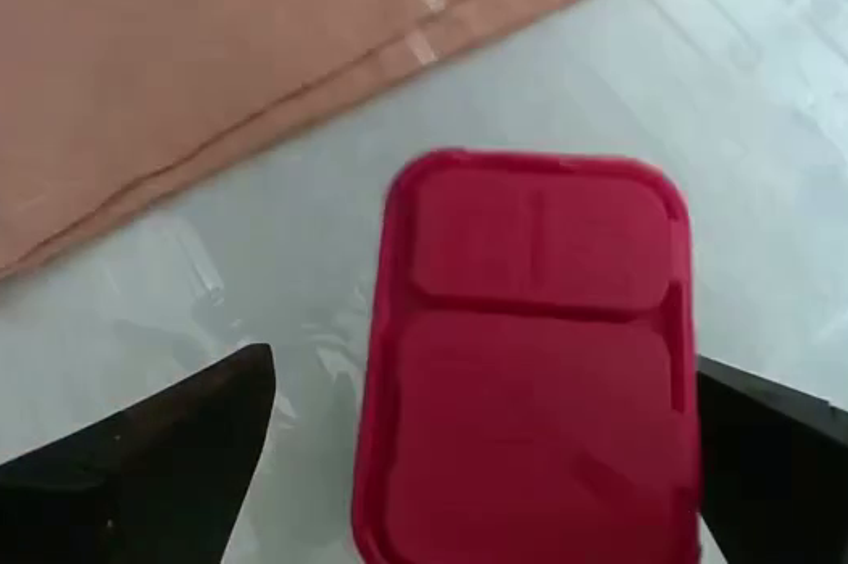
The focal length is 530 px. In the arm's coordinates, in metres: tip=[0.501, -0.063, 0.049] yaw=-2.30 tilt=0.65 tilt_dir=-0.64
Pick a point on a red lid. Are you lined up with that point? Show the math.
Red lid: pixel (527, 464)
Going straight down, the gripper lands at: (465, 365)
Error right in the picture ≈ 0.008 m
Error up in the picture ≈ -0.017 m
Picture right, in the arm's axes = (cos(yaw), sin(yaw)) = (cos(-2.30), sin(-2.30)) = (-0.666, -0.746)
Picture up, in the arm's axes = (-sin(yaw), cos(yaw)) = (0.746, -0.666)
Move = error right * picture right + error up * picture up = 0.008 * (-0.666, -0.746) + (-0.017) * (0.746, -0.666) = (-0.018, 0.005) m
New position = tip + move = (0.501, -0.063) + (-0.018, 0.005) = (0.483, -0.058) m
Distance to move = sqrt((-0.018)^2 + 0.005^2) = 0.019 m
Lined up (within 0.02 m)? 0.019 < 0.02, so yes
